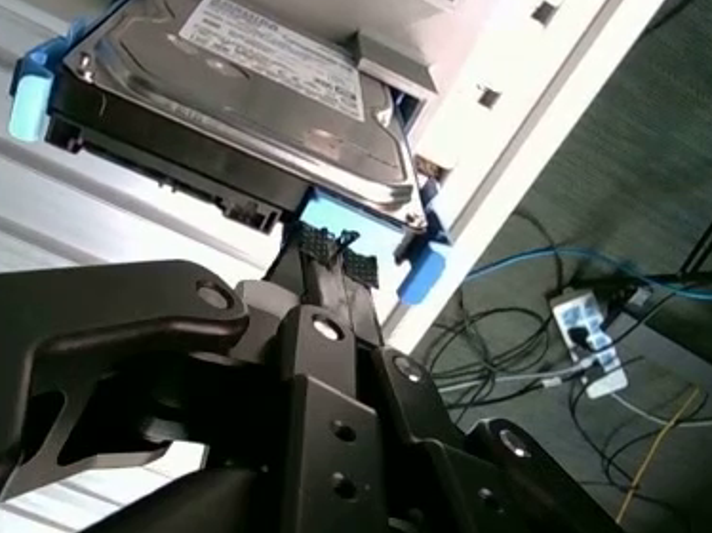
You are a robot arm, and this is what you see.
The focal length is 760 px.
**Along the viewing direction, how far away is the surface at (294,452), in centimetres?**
8.5cm

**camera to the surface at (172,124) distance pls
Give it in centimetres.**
18.3cm

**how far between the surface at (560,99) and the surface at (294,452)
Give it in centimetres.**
29.1cm

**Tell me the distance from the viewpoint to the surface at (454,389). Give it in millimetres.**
1453mm

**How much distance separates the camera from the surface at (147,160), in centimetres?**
18.7cm

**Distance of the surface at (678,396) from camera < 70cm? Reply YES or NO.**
NO

